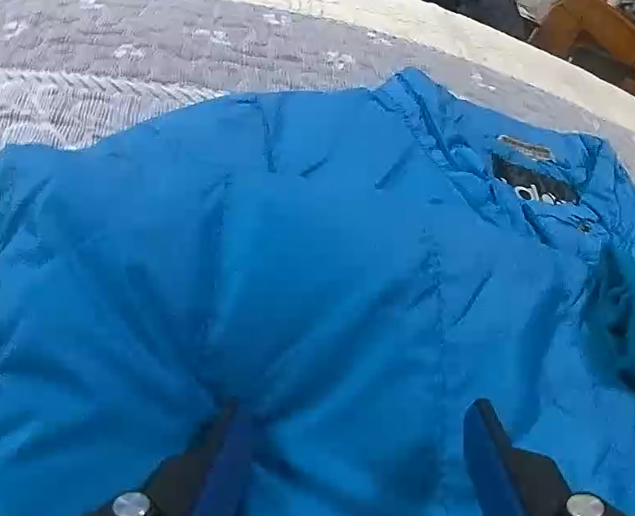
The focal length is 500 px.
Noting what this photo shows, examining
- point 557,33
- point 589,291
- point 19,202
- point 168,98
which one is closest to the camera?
point 19,202

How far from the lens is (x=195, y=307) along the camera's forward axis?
0.429 feet

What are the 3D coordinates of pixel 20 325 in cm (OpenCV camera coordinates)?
(-7.4, 1.5, 10.8)

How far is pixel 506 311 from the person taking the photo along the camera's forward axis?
0.519 ft

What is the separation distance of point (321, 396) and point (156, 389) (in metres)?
0.044

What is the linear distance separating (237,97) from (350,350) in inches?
5.74

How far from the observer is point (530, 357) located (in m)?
0.154

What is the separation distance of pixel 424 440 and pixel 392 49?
0.346 meters

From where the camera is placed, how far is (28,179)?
131 mm

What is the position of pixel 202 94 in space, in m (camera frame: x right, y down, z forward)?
(-0.067, -0.094, 0.271)

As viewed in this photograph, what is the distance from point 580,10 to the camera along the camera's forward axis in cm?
220.1

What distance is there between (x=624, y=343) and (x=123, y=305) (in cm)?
17.7

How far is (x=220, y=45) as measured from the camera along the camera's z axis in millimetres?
315

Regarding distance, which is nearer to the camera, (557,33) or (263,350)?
(263,350)

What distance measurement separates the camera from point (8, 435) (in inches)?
3.84

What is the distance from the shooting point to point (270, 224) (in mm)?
146

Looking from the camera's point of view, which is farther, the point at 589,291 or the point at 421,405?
the point at 589,291

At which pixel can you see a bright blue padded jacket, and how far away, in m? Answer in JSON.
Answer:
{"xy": [316, 287], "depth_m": 0.140}
